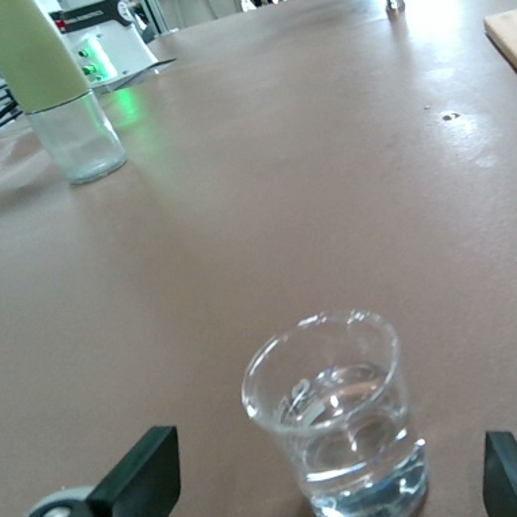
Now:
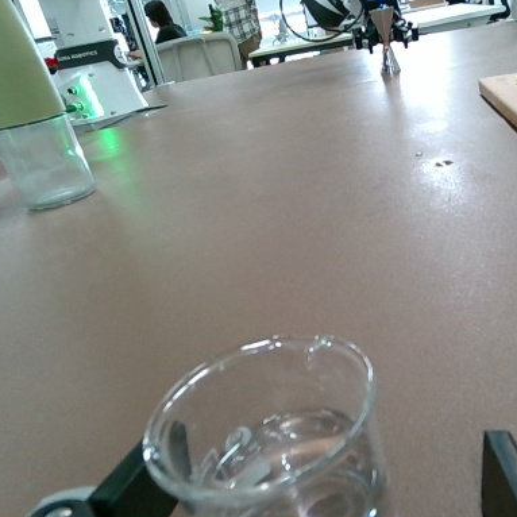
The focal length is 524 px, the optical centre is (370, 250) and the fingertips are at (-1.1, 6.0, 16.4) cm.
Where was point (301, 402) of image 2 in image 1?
[345, 359]
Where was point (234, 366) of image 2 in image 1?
[294, 337]
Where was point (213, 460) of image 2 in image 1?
[286, 405]
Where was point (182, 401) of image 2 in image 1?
[262, 365]
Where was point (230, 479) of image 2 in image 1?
[297, 416]
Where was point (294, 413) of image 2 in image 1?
[340, 366]
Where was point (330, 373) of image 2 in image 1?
[365, 337]
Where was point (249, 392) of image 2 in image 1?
[306, 354]
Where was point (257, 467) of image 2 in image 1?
[315, 406]
